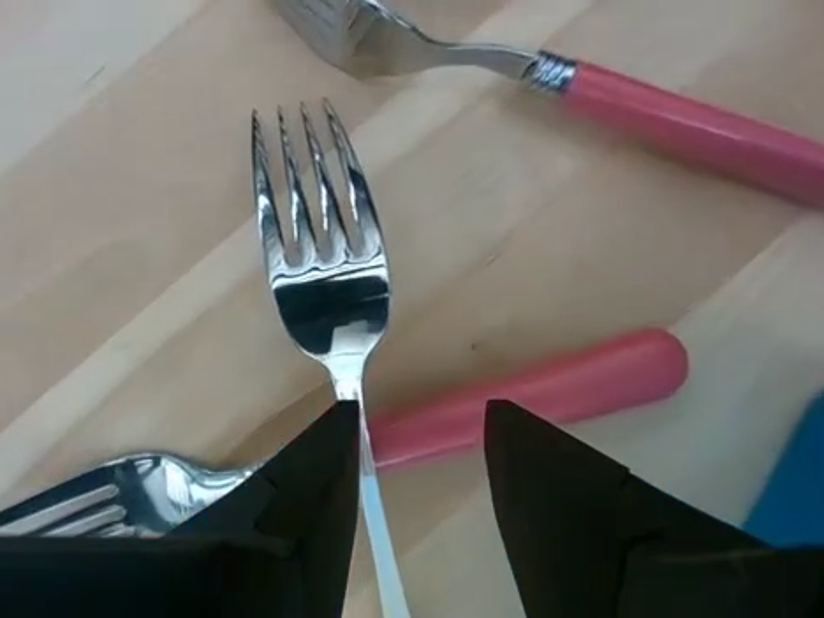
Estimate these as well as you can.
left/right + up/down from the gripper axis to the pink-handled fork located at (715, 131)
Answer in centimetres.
right by 7.5 centimetres and up by 5.2 centimetres
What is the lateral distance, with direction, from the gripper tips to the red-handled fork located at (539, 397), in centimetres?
right by 3.4 centimetres
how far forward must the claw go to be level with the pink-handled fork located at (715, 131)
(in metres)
about 0.049 metres
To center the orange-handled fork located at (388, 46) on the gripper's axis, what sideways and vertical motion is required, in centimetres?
left by 0.5 centimetres and up by 7.2 centimetres
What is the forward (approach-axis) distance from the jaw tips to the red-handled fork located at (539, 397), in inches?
about 1.3 inches
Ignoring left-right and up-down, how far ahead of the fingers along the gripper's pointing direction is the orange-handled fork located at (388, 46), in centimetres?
about 6.3 centimetres
